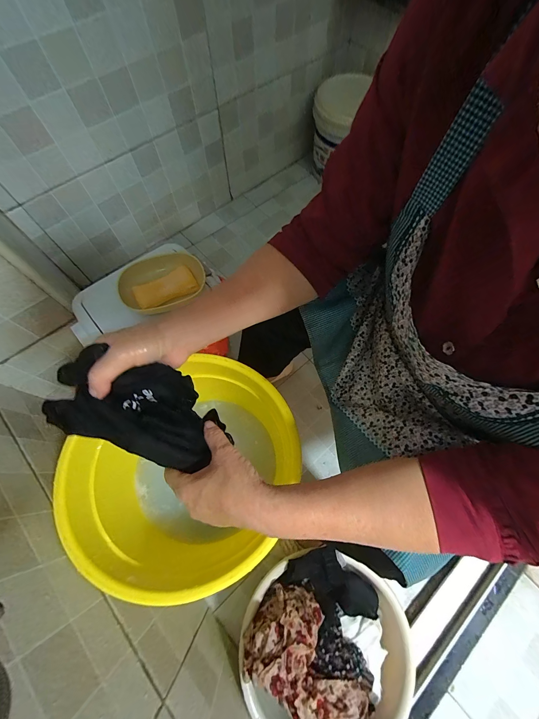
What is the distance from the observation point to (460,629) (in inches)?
22.09

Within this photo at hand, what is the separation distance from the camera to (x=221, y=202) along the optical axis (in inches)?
46.09

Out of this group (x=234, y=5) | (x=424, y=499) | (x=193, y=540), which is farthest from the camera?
(x=234, y=5)

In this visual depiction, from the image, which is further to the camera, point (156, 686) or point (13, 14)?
point (13, 14)

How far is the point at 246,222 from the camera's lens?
1200mm

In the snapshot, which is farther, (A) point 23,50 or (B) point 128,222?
(B) point 128,222

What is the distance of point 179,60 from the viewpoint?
0.878m

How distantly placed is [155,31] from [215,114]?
0.745 ft

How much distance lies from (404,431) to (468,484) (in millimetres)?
108

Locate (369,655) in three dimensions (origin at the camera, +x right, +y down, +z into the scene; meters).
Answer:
(0.188, 0.555, 0.495)

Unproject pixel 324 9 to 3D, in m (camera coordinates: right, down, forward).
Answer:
(0.191, -1.175, 0.990)

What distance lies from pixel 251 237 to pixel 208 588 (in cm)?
120.0

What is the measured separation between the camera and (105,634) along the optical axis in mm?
355

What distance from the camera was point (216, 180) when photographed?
1.101 metres

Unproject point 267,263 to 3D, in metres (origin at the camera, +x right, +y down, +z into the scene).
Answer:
(-0.001, -0.112, 0.338)

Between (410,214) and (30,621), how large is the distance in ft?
1.812

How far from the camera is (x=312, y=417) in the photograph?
0.798m

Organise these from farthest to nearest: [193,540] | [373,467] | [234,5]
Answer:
[234,5] > [193,540] > [373,467]

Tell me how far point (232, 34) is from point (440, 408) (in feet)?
3.750

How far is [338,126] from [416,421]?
4.000 ft

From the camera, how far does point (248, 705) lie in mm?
472

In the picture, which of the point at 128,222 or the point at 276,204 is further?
the point at 276,204

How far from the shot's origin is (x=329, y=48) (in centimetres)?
107.1
